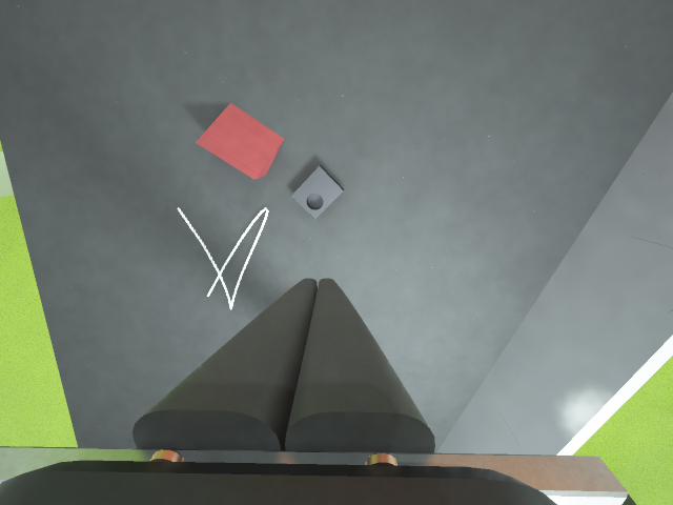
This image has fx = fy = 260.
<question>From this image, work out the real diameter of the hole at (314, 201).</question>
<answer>2.6 centimetres.</answer>
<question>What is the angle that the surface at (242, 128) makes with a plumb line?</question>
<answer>50 degrees.</answer>
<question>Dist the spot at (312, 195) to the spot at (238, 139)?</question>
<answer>12.9 centimetres.</answer>
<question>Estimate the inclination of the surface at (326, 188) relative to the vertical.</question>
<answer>90 degrees.</answer>
